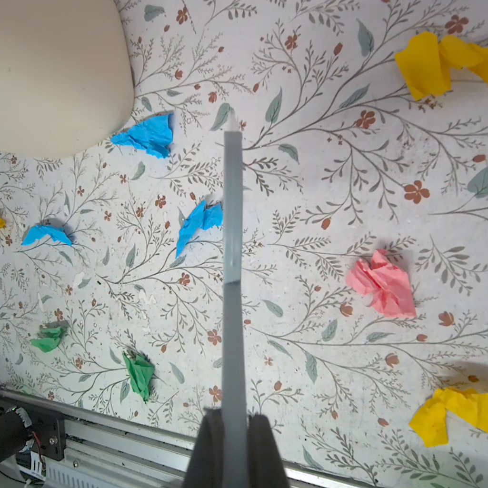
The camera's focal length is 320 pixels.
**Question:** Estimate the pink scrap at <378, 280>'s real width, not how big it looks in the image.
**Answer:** 4.0 cm.

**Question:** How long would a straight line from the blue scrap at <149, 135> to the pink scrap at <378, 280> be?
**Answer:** 30.0 cm.

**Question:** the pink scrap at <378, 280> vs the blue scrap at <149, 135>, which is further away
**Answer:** The blue scrap.

